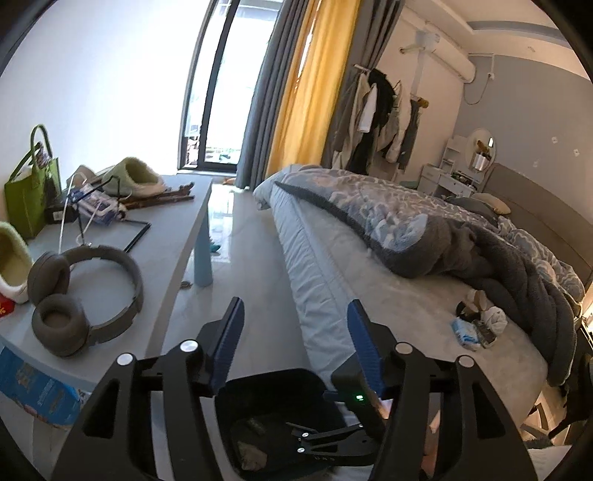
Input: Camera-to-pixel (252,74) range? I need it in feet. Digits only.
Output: 5.5
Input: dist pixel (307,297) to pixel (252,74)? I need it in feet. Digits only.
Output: 6.9
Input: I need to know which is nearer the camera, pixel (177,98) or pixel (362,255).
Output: pixel (362,255)
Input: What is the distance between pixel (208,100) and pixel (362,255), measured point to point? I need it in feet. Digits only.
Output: 6.8
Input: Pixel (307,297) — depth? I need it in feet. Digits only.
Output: 1.9
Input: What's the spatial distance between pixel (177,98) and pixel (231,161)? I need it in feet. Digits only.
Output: 2.9
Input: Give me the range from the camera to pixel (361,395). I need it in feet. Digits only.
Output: 0.5
